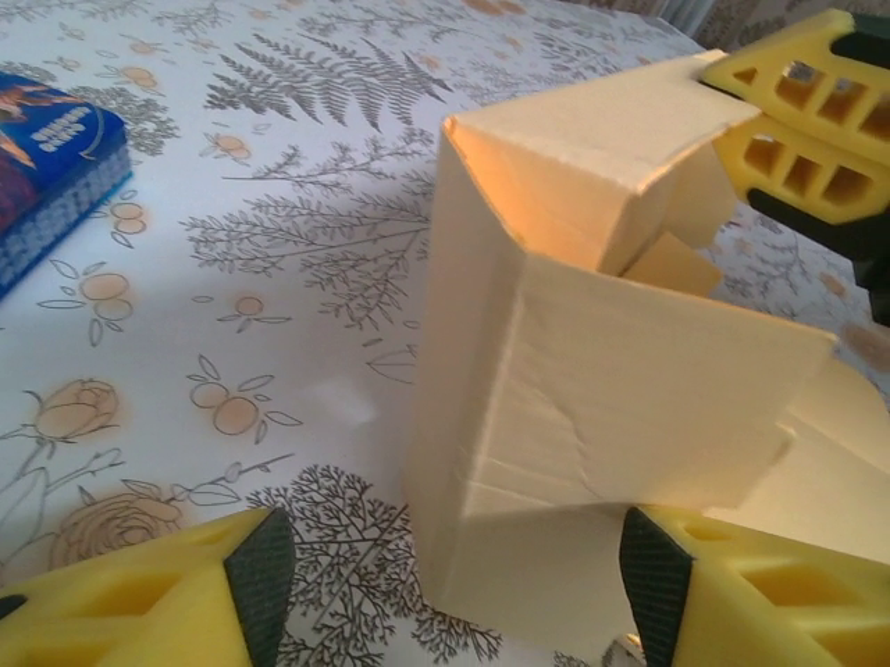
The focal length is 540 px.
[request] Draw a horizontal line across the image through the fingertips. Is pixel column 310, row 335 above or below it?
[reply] Above.
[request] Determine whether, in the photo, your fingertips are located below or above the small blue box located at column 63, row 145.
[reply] Below.
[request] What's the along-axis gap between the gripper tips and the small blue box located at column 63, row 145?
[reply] 10.0 centimetres.
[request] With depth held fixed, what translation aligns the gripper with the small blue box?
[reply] Left: 11.8 centimetres / up: 5.3 centimetres.
